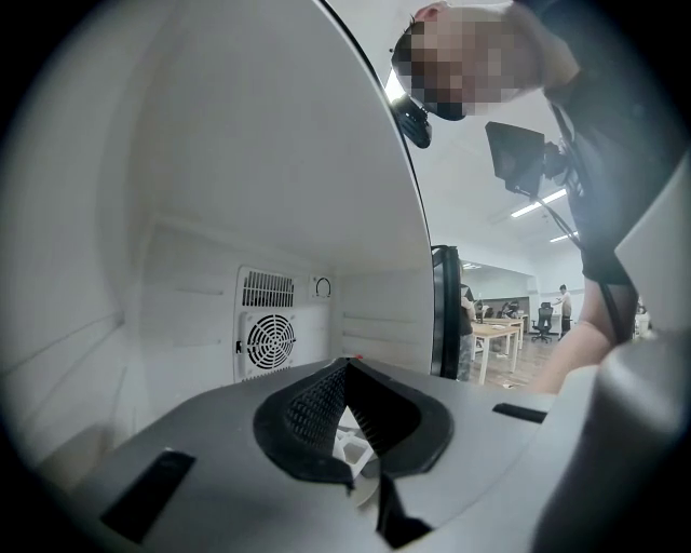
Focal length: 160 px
In the actual world, the surface at x=409, y=221 is how far from the surface at x=407, y=277 in inches?
=> 6.6
What's the as-the-crow-flies distance from the round fan grille seen at x=269, y=341 to the surface at x=363, y=184 in inches?
=> 8.8
What's the straight distance from the surface at x=347, y=142 over to the surface at x=444, y=247 in inches?
=> 11.4
Tell me how far into the scene the surface at x=409, y=221 sits, measured from the camera. Report lengths in inches.
=> 6.0
Is the camera closer to the round fan grille seen at x=269, y=341 than to the surface at x=444, y=247? (Y/N)
=> Y.
Need to know the nearer one: the surface at x=347, y=142 or the surface at x=397, y=230.
=> surface at x=347, y=142
What is the depth value of the surface at x=363, y=184 in inches?
=> 4.1
Distance from the surface at x=397, y=230 to the surface at x=342, y=206 in inches?
=> 2.8
